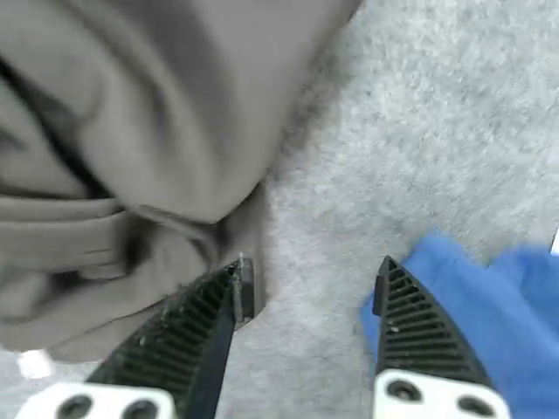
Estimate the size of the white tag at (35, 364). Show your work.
Actual size ≈ 1.5 cm
Edges: (19, 367), (52, 362)
Size in pixels = sqrt((52 - 19)^2 + (367 - 362)^2) = 33 px
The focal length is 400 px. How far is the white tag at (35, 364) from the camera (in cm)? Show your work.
Depth = focal length * actual size / size in pixels = 400 * 1.5 / 33 = 18.2 cm
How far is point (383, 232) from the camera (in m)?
0.190
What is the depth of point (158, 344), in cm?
9.2
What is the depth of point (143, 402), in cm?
7.2
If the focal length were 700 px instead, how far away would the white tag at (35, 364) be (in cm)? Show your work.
Depth = focal length * actual size / size in pixels = 700 * 1.5 / 33 = 31.8 cm
